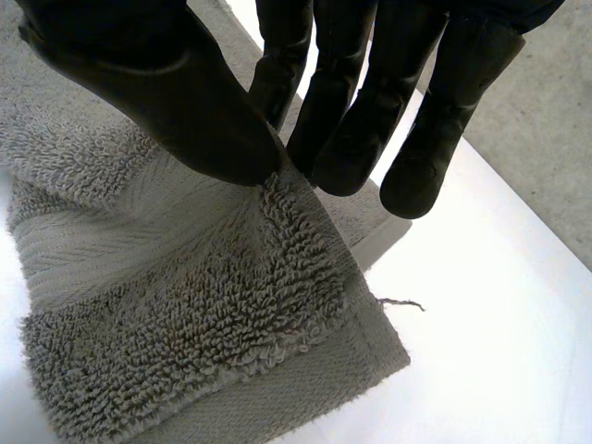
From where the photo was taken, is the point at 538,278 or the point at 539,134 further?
the point at 539,134

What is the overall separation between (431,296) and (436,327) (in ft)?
0.093

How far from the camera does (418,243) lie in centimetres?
32.9

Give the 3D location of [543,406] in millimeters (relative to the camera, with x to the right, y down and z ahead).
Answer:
(198, 148, 285)

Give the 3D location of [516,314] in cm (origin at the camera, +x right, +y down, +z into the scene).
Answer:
(21.4, 9.1, 34.6)

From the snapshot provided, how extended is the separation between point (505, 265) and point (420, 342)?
20.6cm

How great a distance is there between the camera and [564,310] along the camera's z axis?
1.348 ft

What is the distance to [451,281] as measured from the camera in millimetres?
322

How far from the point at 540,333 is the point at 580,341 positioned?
0.078 metres

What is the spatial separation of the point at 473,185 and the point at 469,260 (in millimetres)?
178

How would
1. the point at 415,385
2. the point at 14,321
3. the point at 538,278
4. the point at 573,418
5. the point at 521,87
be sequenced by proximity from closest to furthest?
the point at 14,321, the point at 415,385, the point at 573,418, the point at 538,278, the point at 521,87

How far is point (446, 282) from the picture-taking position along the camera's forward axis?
0.315m

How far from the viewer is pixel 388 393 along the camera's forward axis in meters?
0.216

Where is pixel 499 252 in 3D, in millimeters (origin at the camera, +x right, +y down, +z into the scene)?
(236, 39, 412)

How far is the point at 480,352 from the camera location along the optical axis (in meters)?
0.282

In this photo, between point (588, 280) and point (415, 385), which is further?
point (588, 280)

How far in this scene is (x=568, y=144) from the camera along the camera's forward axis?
52.2 centimetres

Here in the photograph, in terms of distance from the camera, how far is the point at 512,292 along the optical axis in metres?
0.367

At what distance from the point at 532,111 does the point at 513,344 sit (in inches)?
15.24

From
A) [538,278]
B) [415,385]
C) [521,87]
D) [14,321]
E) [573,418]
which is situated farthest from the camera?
[521,87]

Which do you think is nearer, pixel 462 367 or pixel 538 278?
pixel 462 367

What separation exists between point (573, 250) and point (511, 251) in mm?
210

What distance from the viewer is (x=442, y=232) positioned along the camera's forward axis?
0.368 m
